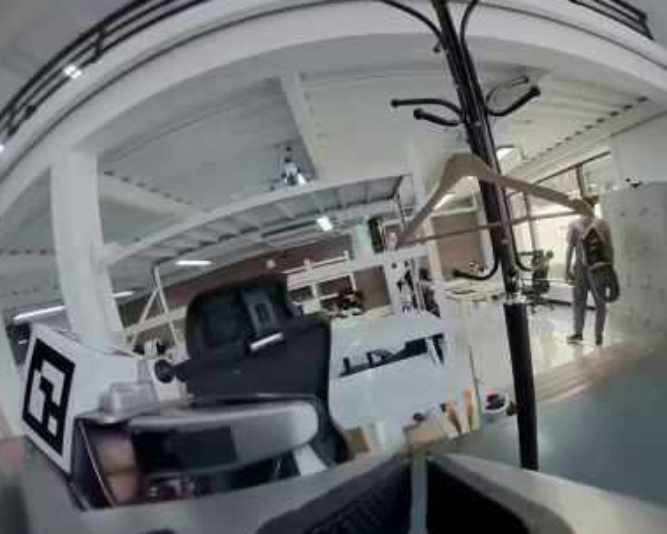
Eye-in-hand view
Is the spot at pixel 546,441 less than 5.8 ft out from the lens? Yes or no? yes
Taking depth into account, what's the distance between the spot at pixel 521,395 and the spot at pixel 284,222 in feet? Around 6.0 ft.
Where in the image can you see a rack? 511,321
